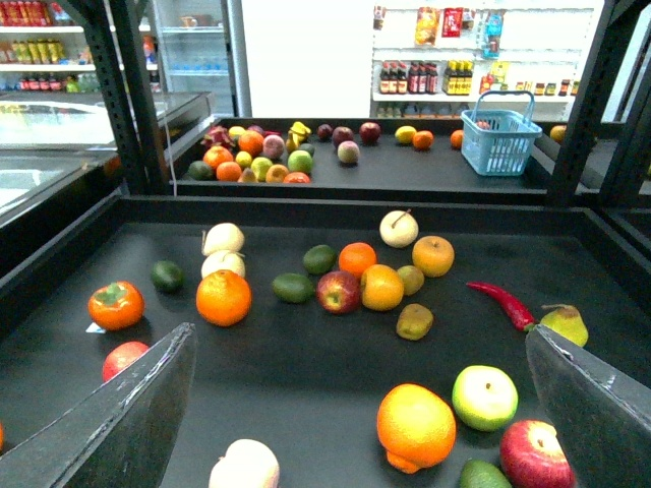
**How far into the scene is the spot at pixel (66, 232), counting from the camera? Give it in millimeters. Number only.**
886

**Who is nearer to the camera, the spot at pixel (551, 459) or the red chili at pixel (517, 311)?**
spot at pixel (551, 459)

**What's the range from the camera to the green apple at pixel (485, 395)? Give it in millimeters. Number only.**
529

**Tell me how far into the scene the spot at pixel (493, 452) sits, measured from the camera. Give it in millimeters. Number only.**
519

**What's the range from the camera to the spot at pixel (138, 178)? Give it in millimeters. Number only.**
1045

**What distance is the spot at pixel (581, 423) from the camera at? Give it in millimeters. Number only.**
82

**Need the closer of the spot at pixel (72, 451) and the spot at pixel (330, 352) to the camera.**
spot at pixel (72, 451)

